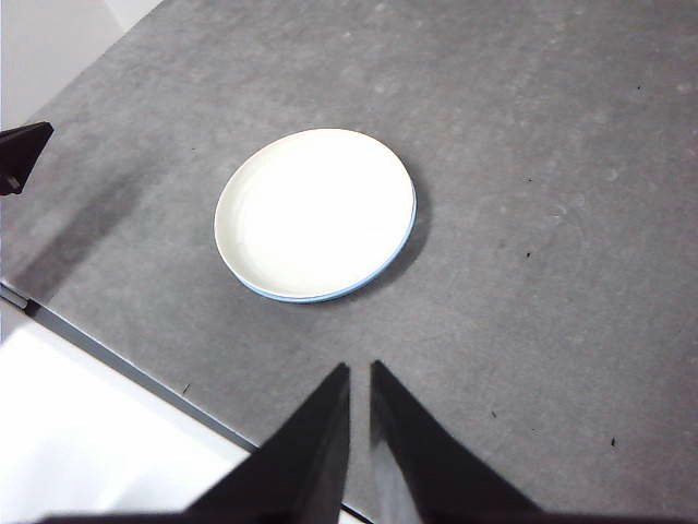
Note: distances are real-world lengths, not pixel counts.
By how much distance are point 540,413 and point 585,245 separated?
0.156 m

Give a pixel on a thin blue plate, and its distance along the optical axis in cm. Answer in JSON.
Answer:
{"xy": [393, 249], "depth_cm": 44.8}

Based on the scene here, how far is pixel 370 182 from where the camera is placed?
1.668 feet

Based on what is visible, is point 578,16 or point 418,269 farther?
point 578,16

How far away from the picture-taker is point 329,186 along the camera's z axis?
1.726 ft

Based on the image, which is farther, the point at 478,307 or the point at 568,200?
the point at 568,200

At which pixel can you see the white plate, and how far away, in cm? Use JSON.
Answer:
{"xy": [314, 213], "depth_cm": 51.2}

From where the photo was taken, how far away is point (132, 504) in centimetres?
39.8

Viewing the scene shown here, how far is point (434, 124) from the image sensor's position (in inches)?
21.81

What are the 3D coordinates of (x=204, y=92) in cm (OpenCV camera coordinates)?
(-21.3, -23.3, 68.4)

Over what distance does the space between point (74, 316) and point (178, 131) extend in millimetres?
269

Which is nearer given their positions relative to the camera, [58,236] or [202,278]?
[202,278]

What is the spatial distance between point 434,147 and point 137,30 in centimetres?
59.4

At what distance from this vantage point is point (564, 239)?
44.1 centimetres

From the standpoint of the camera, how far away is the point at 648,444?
34.3 centimetres

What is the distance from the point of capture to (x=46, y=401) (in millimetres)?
469

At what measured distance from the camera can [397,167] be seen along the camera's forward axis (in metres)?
0.492

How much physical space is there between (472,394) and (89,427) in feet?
1.114

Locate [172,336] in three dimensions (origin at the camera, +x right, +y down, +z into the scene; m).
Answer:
(-0.180, 0.074, 0.480)
